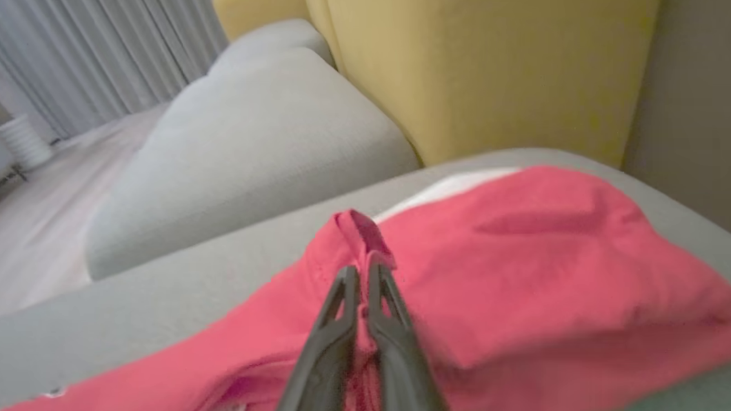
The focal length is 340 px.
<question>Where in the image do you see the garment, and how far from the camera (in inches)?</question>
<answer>539,262, 6.5 inches</answer>
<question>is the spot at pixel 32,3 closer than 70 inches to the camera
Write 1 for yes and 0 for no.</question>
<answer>0</answer>
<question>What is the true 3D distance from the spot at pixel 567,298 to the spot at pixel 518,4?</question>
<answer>14.4 inches</answer>
